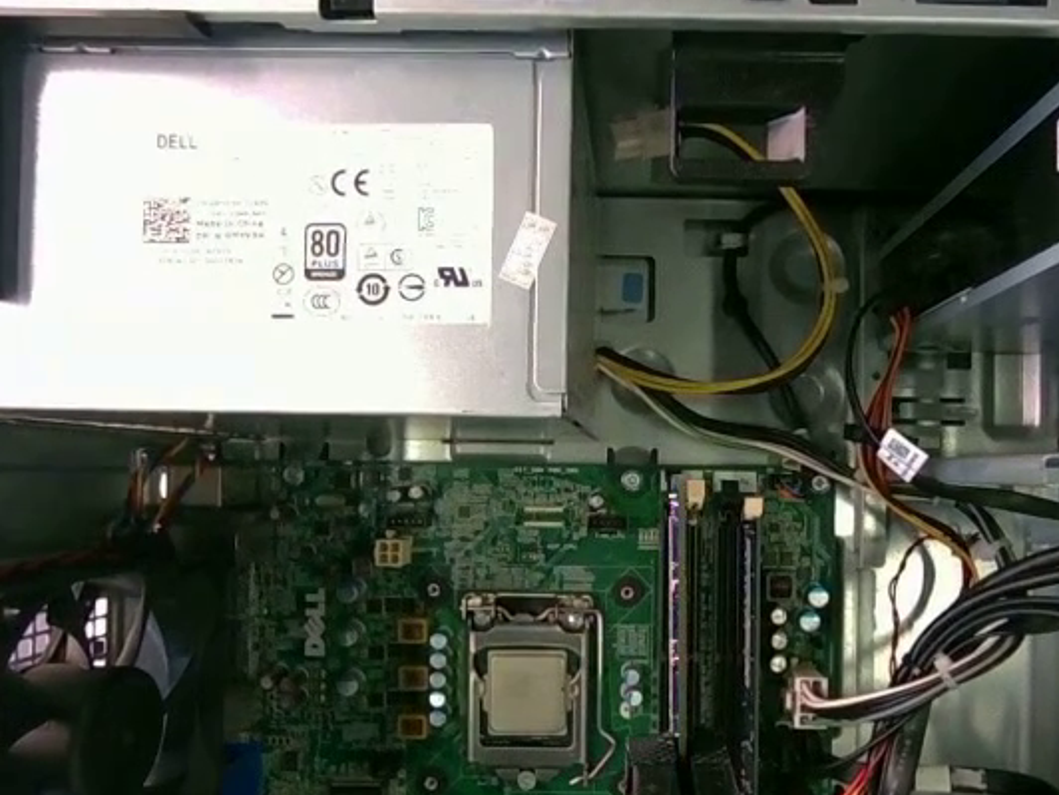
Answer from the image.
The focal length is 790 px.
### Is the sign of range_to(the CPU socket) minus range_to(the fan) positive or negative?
Positive.

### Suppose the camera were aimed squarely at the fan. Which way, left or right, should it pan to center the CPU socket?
Right.

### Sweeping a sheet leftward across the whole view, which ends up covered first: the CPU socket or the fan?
The CPU socket.

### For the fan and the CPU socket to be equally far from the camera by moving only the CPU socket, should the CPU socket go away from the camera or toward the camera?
Toward the camera.

